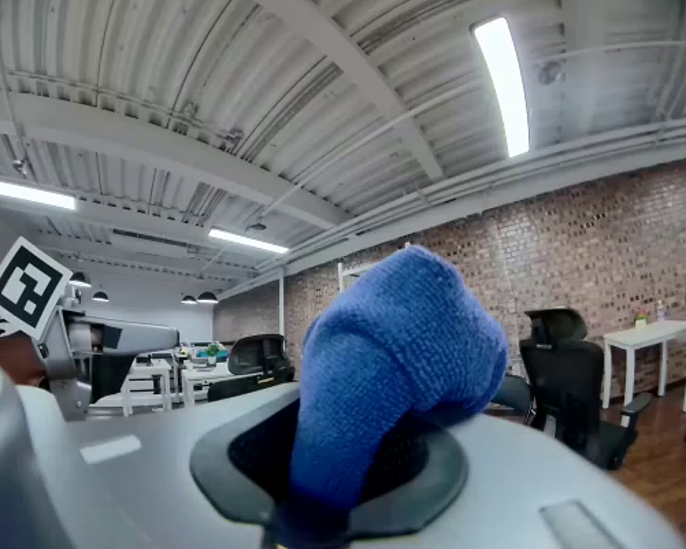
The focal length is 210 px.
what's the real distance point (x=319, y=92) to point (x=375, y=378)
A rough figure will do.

My estimate is 1.97 m.

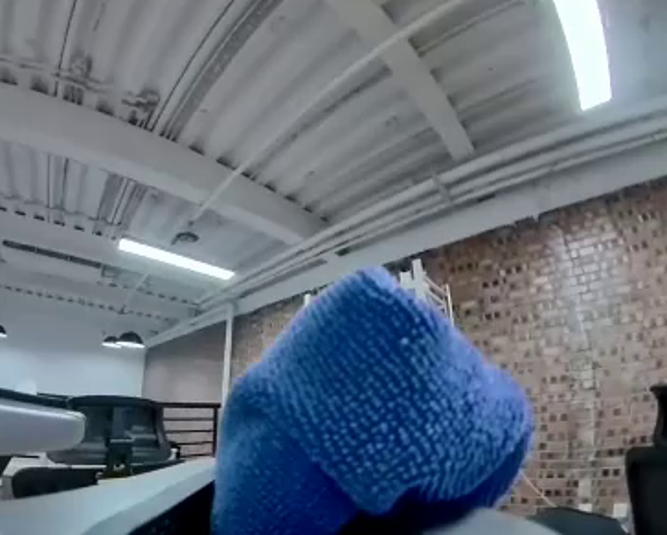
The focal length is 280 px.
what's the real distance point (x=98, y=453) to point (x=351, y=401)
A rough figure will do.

My estimate is 0.77 m.

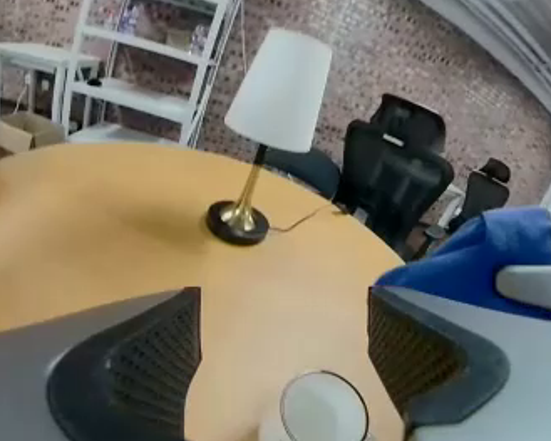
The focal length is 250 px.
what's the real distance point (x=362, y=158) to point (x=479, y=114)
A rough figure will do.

My estimate is 2.61 m.

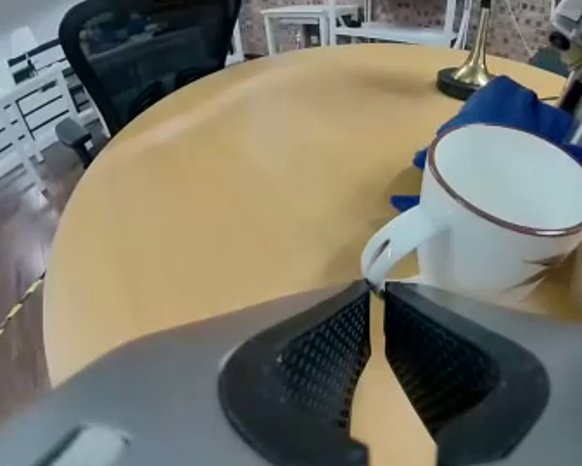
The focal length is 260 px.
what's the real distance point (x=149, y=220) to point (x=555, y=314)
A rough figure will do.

My estimate is 0.33 m.

